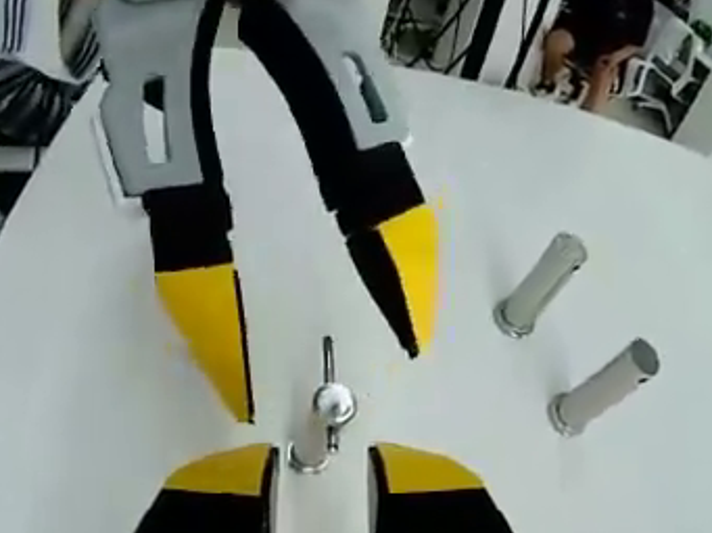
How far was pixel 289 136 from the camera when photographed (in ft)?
1.017

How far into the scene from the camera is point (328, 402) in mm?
124

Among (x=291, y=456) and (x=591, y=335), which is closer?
(x=291, y=456)

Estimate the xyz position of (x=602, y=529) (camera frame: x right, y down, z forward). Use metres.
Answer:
(0.129, 0.131, 0.169)

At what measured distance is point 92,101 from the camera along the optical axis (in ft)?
0.982

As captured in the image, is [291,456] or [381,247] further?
[291,456]

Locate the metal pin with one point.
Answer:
(318, 427)

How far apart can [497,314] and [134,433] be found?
19.4 cm

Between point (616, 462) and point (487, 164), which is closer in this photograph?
point (616, 462)

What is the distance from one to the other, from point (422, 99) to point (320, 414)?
346 mm

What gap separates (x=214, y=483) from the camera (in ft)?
0.283

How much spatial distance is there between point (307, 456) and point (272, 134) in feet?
0.745

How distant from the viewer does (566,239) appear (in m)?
0.197

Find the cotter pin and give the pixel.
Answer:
(326, 364)

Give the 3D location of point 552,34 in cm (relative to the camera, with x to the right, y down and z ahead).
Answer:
(98.4, -109.3, 178.2)

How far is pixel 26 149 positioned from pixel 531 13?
1924mm

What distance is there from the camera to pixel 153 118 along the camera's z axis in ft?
0.348

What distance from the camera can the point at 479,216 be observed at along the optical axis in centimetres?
29.8

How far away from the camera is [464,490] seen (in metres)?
0.081
